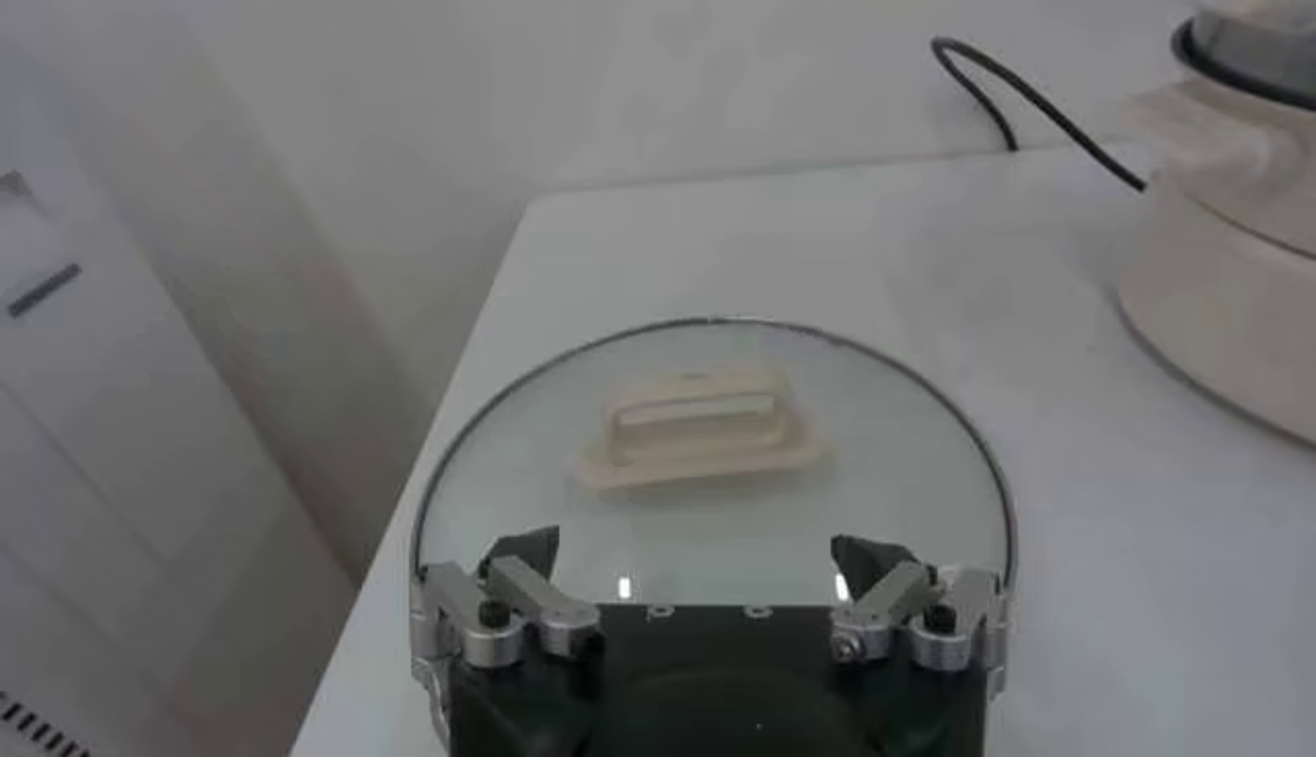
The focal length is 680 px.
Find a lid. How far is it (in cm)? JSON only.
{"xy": [710, 537], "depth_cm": 31.0}
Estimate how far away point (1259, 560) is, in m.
0.28
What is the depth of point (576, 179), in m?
0.63
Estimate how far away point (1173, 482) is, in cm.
31.2
